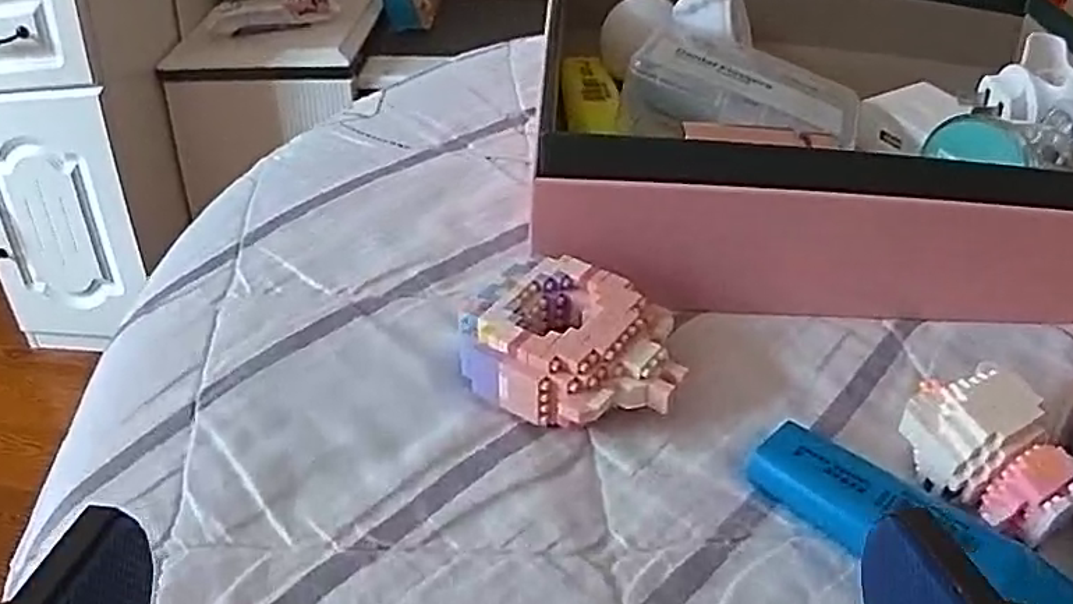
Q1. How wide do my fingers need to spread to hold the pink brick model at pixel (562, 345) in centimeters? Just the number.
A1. 5.6

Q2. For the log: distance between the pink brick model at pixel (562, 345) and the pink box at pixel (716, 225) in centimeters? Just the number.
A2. 6.7

